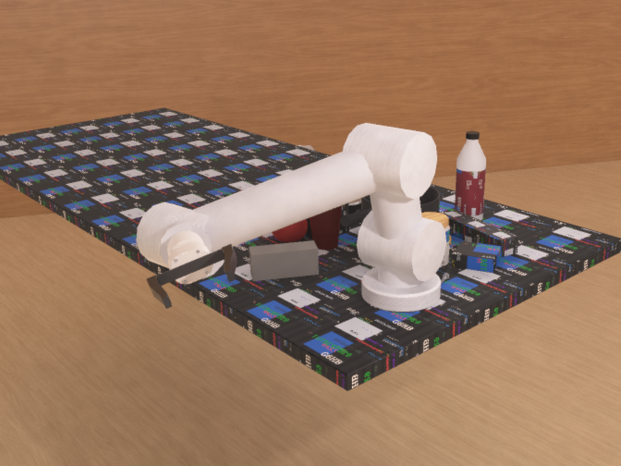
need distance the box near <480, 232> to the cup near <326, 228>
A string stretched from the box near <480, 232> to the cup near <326, 228> would measure 0.32 m.
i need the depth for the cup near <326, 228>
The z-distance from the camera to the cup near <326, 228> is 1.57 m.
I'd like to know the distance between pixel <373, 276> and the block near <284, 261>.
A straight line from pixel <373, 276> to the block near <284, 261> would be 0.19 m long.
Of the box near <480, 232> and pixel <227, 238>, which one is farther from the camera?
Between pixel <227, 238> and the box near <480, 232>, the one lying at greater depth is the box near <480, 232>.
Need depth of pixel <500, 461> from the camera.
The distance from the camera to pixel <500, 461> is 2.25 m.
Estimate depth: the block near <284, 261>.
Along the camera's viewing axis, the block near <284, 261> is 1.45 m out.
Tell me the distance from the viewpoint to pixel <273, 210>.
The distance between the lens and pixel <273, 210> is 1.24 m.
